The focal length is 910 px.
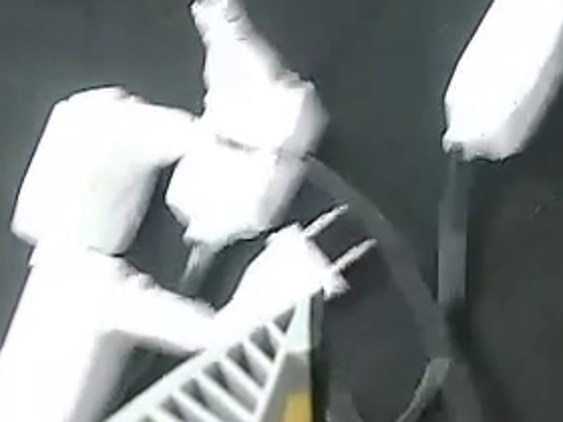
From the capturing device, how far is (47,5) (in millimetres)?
395

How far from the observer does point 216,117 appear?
0.30 m

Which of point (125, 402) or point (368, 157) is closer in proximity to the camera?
point (125, 402)

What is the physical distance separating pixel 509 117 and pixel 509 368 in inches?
2.87

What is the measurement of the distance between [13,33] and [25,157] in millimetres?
75

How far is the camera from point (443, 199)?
279mm

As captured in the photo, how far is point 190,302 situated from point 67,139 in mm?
76

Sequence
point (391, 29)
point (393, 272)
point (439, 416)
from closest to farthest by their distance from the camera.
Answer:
point (439, 416), point (393, 272), point (391, 29)

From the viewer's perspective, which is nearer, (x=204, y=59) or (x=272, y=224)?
(x=272, y=224)

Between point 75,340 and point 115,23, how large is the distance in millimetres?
167

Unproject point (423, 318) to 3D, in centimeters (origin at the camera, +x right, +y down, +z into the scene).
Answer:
(4.0, 3.0, 25.8)

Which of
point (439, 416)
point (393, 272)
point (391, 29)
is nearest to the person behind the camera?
point (439, 416)

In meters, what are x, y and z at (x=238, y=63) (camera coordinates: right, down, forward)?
(-0.014, -0.047, 0.290)

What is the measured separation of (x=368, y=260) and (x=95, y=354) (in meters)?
0.08

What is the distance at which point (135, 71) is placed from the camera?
35.5 centimetres

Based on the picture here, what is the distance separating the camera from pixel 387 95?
312 mm

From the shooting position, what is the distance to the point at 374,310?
0.26 m

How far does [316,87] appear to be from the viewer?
323 mm

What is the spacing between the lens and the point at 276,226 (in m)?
0.29

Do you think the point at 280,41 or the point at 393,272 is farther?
the point at 280,41

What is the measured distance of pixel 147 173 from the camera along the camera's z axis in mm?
302

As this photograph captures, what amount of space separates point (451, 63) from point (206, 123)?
8.7 centimetres

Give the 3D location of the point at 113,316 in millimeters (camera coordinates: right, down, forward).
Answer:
(-45, 28, 253)
